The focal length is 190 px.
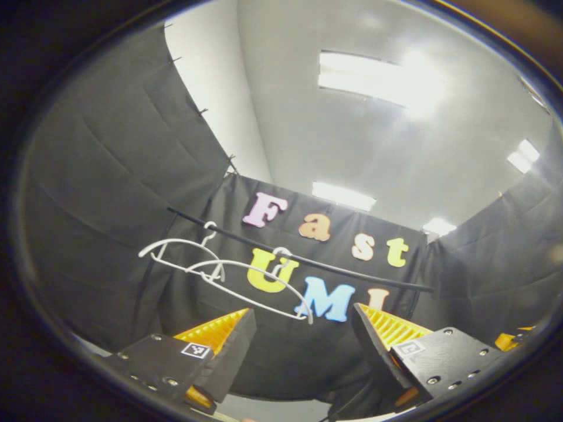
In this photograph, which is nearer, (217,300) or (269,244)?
(217,300)

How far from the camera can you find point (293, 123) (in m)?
2.650

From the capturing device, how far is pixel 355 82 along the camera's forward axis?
1.456m

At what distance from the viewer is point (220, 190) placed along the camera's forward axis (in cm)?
170.3

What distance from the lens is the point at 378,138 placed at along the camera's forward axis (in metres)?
2.240

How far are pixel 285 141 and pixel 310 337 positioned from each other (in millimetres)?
3181

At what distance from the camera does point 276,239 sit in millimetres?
1449

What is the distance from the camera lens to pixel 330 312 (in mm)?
1059

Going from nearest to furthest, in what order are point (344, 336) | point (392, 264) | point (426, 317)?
point (426, 317)
point (344, 336)
point (392, 264)

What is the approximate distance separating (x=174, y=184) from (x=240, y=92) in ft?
5.848

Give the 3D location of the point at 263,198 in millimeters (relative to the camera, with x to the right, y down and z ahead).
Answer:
(-163, -123, 1685)

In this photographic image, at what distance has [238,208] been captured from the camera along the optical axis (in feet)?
5.316

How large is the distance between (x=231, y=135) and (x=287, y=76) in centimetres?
116.2

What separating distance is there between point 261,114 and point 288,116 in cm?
45.9

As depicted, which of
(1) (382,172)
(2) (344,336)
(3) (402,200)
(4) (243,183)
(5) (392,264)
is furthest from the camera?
(3) (402,200)

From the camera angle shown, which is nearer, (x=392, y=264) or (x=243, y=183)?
(x=392, y=264)

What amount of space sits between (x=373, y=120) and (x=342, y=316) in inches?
99.41

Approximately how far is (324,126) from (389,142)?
100.7 cm

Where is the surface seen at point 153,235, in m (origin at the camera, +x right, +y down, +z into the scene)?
(-0.883, 0.183, 1.059)

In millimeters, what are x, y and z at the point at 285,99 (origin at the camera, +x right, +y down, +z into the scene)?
(18, -1792, 2226)

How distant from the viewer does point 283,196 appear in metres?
1.727

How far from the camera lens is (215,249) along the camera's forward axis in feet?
4.426

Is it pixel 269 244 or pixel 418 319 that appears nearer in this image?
pixel 418 319
